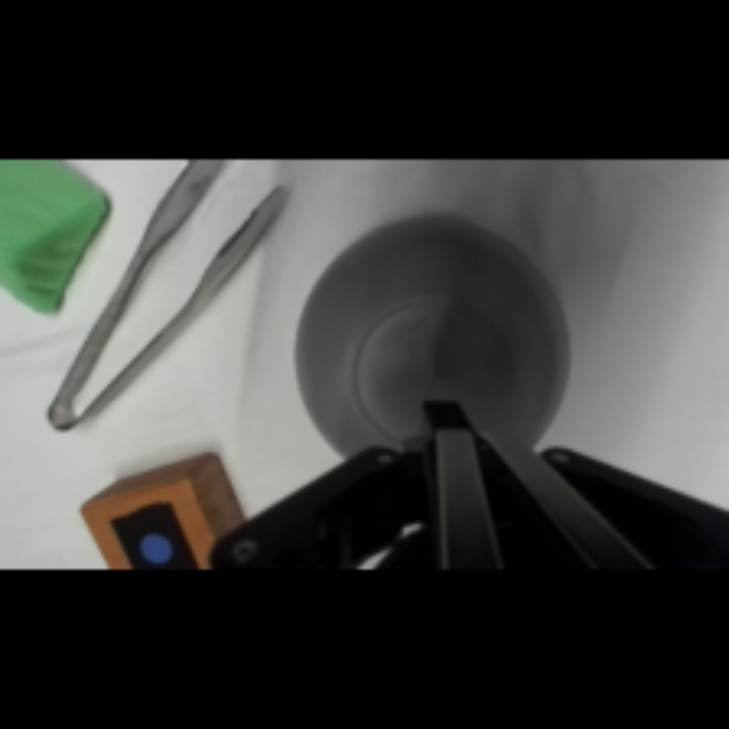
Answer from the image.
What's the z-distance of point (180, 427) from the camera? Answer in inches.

about 11.3 in

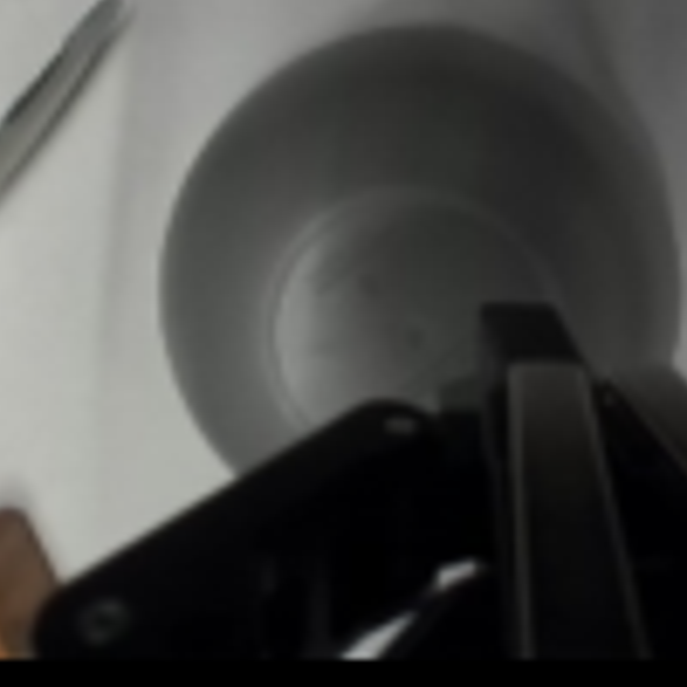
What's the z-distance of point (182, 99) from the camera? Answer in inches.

about 10.7 in

